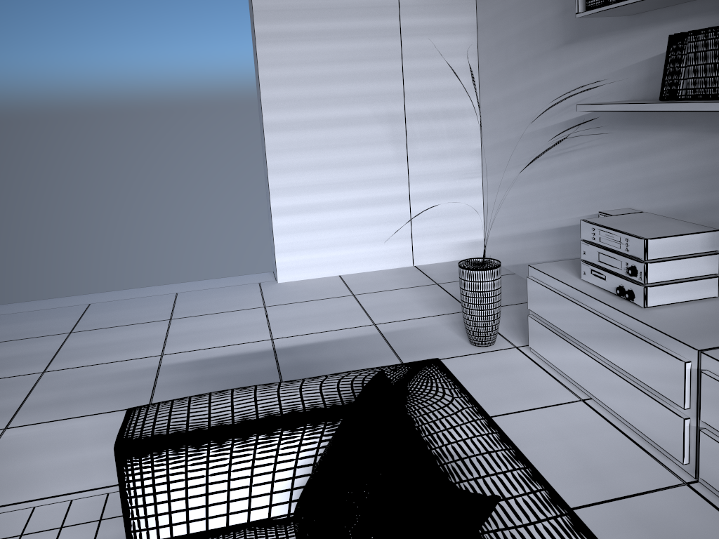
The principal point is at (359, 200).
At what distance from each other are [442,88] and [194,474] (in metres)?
3.71

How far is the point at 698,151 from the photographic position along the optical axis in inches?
103

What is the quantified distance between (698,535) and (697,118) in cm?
162

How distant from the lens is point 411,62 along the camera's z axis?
462 cm

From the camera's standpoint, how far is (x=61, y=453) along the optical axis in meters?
2.46

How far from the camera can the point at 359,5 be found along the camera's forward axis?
14.7ft

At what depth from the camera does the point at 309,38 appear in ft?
14.6

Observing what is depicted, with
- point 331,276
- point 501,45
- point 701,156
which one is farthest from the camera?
point 331,276

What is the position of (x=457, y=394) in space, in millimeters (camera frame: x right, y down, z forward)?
(250, 494, 1582)

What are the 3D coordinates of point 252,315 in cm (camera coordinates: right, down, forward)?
(-68, 73, 396)

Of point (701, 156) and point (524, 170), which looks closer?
point (701, 156)

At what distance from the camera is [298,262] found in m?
4.65

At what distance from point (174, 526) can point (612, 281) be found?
1.86 m

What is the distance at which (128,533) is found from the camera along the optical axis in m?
1.47

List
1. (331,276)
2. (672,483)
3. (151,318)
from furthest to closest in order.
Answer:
(331,276) → (151,318) → (672,483)

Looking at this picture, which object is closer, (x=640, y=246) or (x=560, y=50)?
(x=640, y=246)

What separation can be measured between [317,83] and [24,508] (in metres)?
3.16

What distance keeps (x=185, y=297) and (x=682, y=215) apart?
3.24m

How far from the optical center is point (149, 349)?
3492 mm

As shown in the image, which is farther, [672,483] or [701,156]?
[701,156]

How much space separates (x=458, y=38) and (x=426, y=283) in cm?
186

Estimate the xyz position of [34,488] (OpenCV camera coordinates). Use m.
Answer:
(-1.18, 1.04, 2.24)

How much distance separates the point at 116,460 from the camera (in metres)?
1.45
